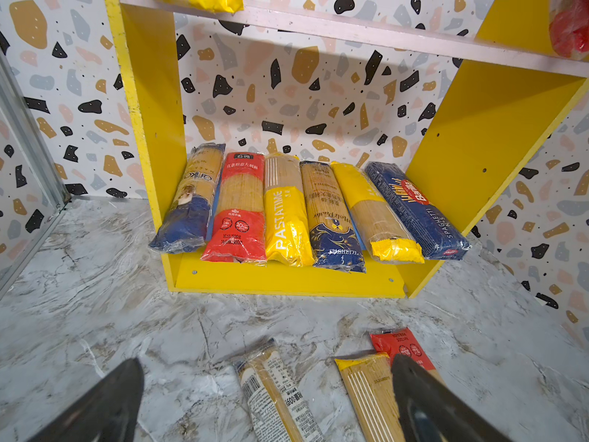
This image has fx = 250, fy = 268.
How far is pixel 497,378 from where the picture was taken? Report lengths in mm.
466 millimeters
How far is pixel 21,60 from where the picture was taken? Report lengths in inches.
16.7 inches
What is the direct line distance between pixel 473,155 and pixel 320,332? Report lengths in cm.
37.7 centimeters
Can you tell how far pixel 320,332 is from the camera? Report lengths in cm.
45.4 centimeters
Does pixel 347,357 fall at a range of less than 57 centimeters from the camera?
yes
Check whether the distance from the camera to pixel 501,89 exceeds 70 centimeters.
no
